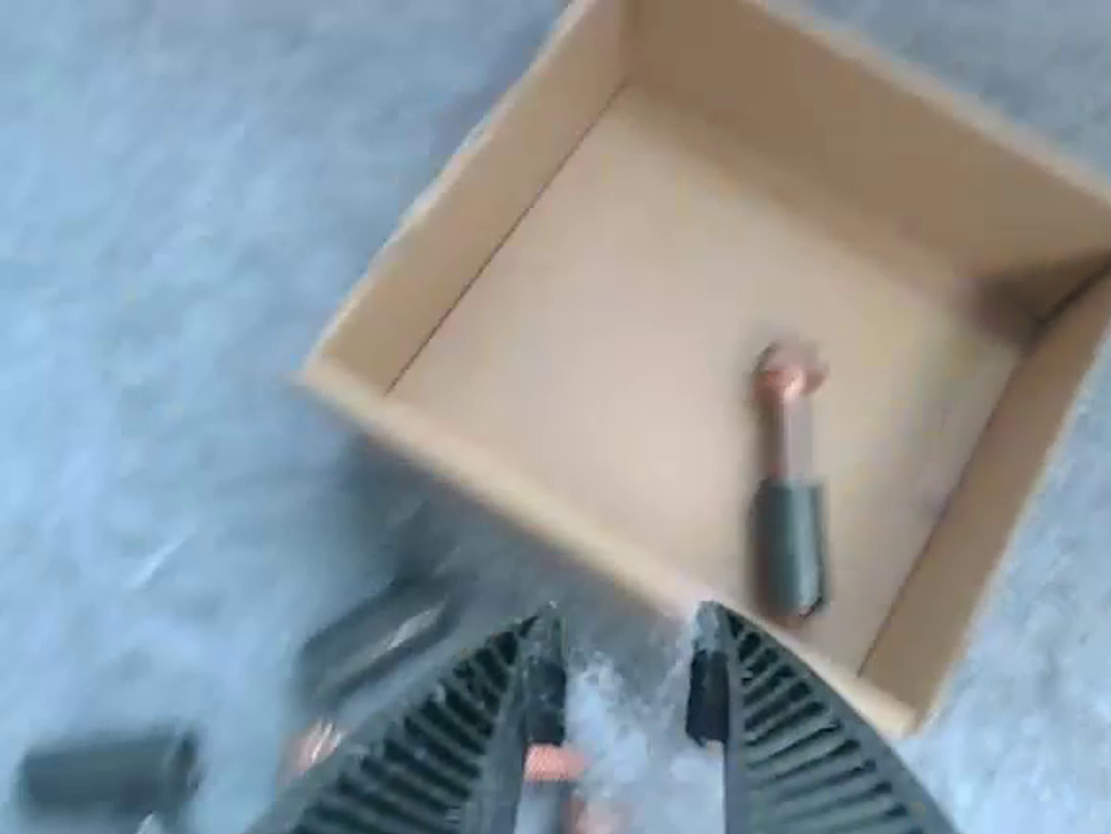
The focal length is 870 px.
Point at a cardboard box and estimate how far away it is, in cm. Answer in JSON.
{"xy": [705, 178], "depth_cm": 26.8}
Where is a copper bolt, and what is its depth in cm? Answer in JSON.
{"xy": [547, 765], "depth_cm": 21.7}
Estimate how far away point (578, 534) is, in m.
0.18
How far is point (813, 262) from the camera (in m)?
0.26
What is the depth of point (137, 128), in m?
0.26
